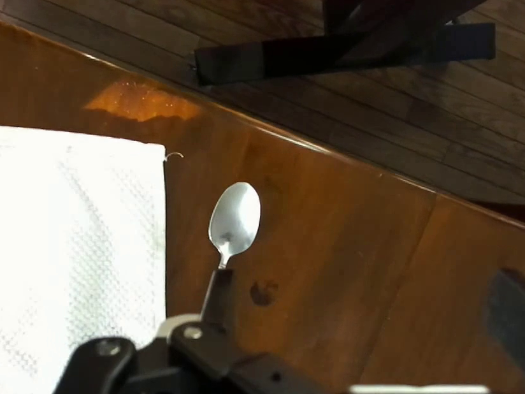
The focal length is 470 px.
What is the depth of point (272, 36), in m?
1.08
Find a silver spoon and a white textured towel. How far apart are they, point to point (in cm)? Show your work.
Silver spoon: pixel (237, 211), depth ≈ 33.3 cm
White textured towel: pixel (16, 212), depth ≈ 32.6 cm
Gap across the image ≈ 15.3 cm
Depth gap = 33.3 − 32.6 = 0.7 cm
Total distance = √(gap across the image² + depth gap²) = √(15.3² + 0.7²) = 15.3 cm
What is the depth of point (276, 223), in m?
0.35
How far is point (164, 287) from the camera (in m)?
0.34
